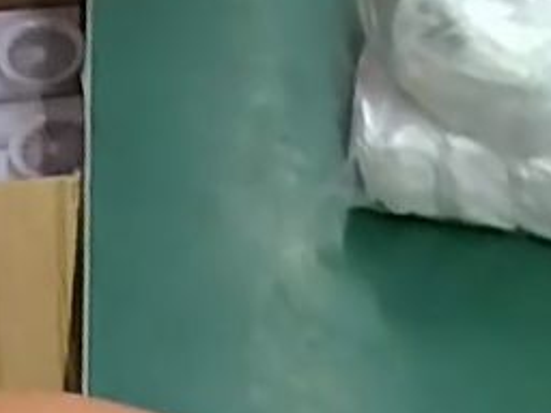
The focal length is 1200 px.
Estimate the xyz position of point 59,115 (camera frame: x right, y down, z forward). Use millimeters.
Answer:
(-152, -64, 873)

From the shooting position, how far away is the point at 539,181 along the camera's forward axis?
441mm

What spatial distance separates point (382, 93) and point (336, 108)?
0.207ft

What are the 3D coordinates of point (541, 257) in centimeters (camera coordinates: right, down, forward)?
(10.5, 2.0, 46.4)

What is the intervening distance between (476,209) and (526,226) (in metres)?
0.020

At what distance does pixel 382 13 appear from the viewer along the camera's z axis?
438 millimetres

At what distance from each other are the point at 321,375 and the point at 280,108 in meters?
0.153

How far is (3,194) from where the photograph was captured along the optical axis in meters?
0.504

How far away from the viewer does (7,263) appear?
0.517 meters

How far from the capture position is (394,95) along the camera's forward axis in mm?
444

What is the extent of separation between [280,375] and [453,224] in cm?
9.5

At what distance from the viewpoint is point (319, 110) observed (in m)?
0.519

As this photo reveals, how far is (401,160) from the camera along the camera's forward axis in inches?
17.47

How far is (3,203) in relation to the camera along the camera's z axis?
1.654 feet

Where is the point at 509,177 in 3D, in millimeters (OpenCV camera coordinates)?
(86, -11, 439)

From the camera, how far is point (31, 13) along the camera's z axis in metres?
0.946

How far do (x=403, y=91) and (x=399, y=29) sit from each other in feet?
0.074
